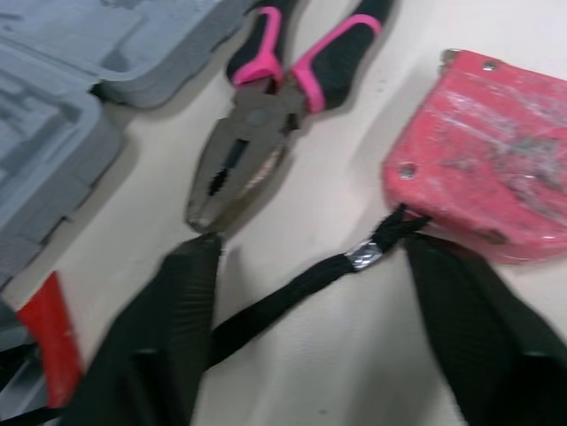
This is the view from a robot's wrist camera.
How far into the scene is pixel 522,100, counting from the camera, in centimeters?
10.3
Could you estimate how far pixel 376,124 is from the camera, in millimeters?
124
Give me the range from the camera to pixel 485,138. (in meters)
0.100
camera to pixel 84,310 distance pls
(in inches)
4.4
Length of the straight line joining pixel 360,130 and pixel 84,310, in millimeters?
112
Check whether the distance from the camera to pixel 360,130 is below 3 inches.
No.
